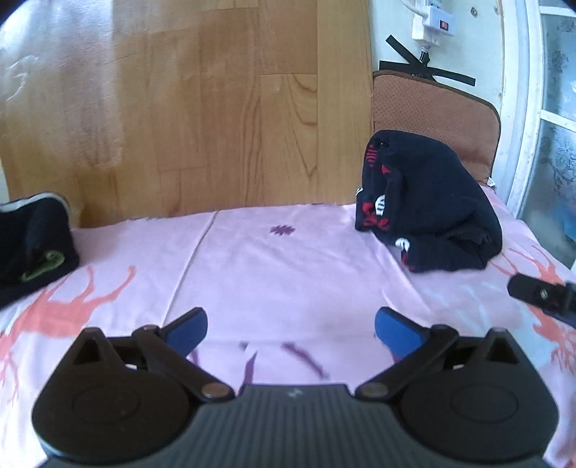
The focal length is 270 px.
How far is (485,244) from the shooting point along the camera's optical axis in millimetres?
267

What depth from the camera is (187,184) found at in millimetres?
404

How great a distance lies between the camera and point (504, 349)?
69mm

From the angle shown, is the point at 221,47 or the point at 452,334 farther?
the point at 221,47

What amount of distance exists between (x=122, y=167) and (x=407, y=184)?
17.08 inches

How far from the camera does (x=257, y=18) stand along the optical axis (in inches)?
11.14

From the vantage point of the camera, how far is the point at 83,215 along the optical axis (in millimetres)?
390

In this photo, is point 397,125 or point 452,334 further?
point 397,125

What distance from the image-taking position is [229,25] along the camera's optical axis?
0.282 m

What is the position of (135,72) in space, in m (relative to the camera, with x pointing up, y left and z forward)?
(0.261, 0.239, 0.289)

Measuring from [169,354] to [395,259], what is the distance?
26.8 cm

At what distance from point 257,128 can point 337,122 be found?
12.2cm

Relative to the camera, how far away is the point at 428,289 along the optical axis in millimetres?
245

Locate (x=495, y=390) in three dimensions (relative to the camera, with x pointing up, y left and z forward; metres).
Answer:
(-0.037, -0.052, 0.047)

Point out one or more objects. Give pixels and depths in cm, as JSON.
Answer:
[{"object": "brown cushion", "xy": [432, 107], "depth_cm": 38.1}]

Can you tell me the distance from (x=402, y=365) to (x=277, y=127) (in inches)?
15.04

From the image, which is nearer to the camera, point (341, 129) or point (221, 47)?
point (221, 47)

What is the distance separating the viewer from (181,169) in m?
0.391
